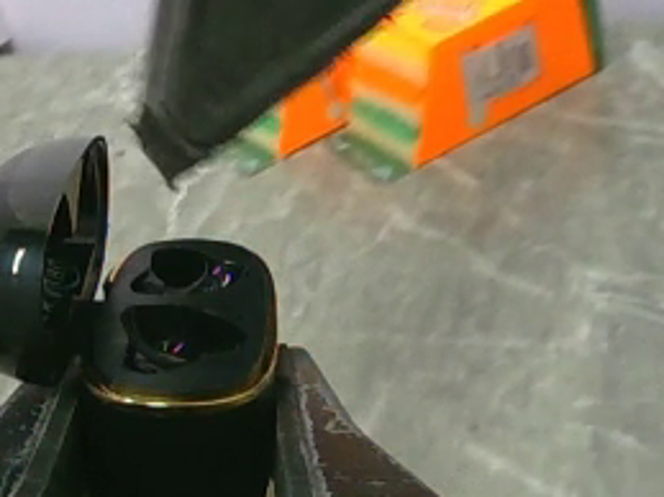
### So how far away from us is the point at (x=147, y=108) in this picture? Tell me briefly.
The point at (x=147, y=108) sits 0.191 metres from the camera.

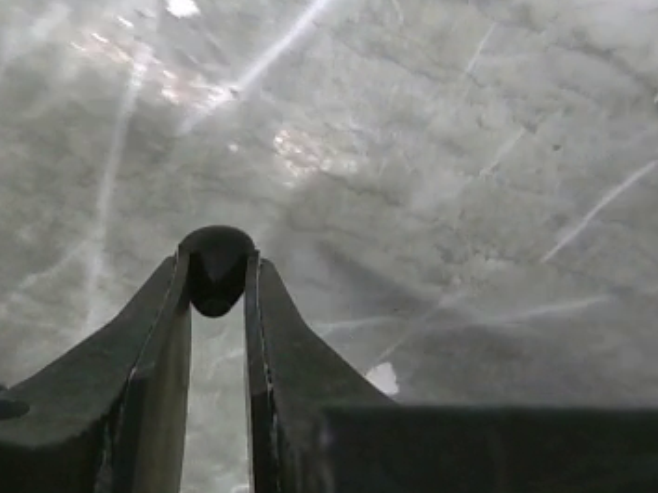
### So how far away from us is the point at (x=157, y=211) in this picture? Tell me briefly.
The point at (x=157, y=211) sits 0.195 metres from the camera.

